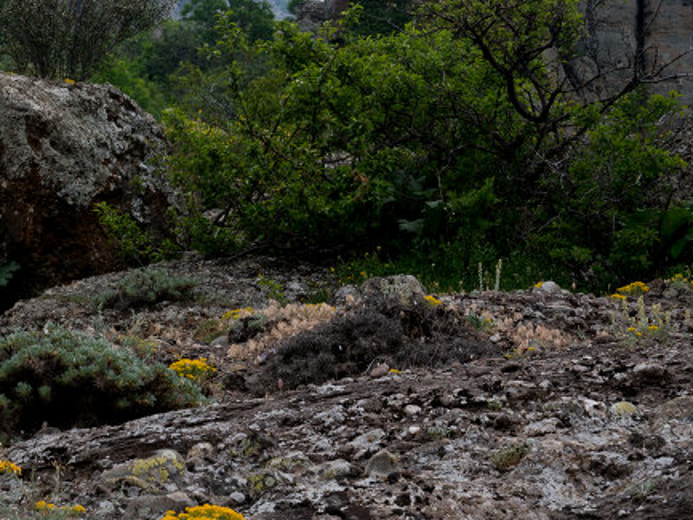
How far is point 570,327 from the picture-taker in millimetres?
6249

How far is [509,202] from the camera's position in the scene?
8.98 m

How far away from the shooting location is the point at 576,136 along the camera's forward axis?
9.11m

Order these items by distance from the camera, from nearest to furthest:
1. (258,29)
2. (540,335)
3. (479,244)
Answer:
(540,335) < (479,244) < (258,29)

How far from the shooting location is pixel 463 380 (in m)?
4.88

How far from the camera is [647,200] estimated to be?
9.08 meters

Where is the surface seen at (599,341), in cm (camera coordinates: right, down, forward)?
(130, 41, 593)

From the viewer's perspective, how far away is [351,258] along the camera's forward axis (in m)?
9.18

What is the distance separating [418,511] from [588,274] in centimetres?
506

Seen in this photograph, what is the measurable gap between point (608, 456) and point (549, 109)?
5.31 m

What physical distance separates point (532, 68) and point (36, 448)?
6099 mm

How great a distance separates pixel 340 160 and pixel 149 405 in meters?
4.82

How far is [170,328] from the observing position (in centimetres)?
722

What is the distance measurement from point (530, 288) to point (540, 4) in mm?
2682

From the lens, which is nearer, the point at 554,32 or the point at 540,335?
the point at 540,335

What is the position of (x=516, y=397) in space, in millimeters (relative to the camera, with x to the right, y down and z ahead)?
(679, 562, 4639)

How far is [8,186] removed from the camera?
30.3 feet

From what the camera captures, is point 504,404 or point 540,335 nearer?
point 504,404

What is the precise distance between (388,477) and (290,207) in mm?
5238

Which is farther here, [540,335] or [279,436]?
[540,335]

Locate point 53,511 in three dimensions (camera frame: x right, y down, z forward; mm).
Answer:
(-987, 846, 3430)

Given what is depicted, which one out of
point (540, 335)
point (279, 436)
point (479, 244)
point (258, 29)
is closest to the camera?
point (279, 436)

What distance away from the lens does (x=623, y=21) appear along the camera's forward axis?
117 ft
